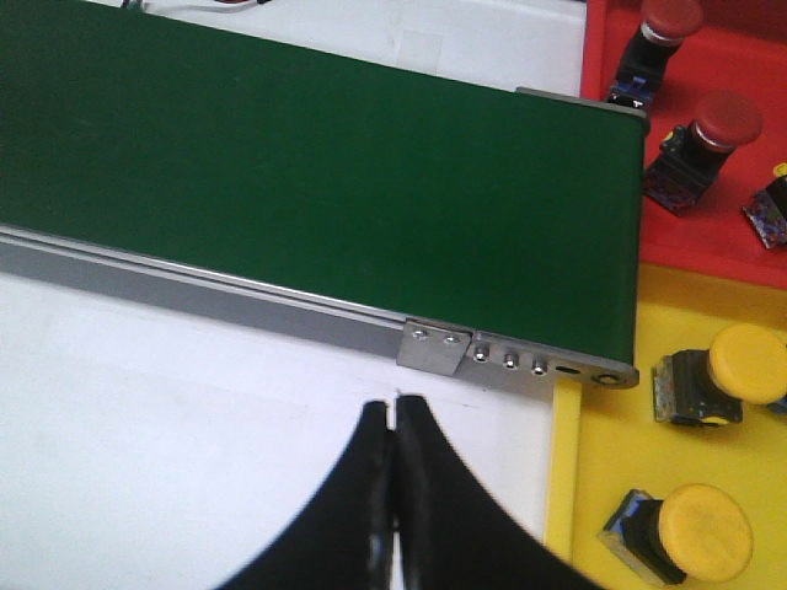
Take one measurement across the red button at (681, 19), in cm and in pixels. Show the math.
Actual size: about 3.5 cm
Endpoints: (644, 19), (702, 19)
Size in the image = 702 - 644 = 58 px
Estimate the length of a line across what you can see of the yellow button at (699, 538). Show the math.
Actual size: about 3.7 cm
Endpoints: (675, 563), (736, 502)
Size in the image = sqrt((736 - 675)^2 + (563 - 502)^2) = 86 px
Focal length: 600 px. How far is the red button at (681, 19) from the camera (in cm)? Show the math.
Distance = focal length * actual size / size in the image = 600 * 3.5 / 58 = 36.2 cm
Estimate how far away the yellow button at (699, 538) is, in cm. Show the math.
Distance = focal length * actual size / size in the image = 600 * 3.7 / 86 = 25.8 cm
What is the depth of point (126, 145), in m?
0.317
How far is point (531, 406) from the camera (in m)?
0.347
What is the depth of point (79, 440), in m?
0.323
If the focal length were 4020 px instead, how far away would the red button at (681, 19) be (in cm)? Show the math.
Distance = focal length * actual size / size in the image = 4020 * 3.5 / 58 = 242.6 cm
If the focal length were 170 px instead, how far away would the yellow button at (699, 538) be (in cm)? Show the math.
Distance = focal length * actual size / size in the image = 170 * 3.7 / 86 = 7.3 cm
